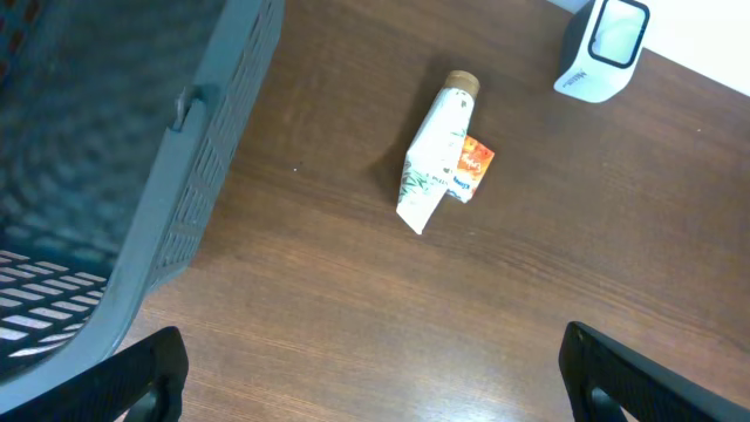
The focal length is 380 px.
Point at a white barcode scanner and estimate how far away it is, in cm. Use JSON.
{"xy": [602, 42], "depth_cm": 51.5}
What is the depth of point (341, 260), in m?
0.48
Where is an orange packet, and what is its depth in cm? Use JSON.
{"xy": [477, 156], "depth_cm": 50.2}
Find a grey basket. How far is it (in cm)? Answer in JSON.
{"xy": [115, 158], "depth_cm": 43.1}
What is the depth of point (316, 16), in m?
0.51
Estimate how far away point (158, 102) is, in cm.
44.8
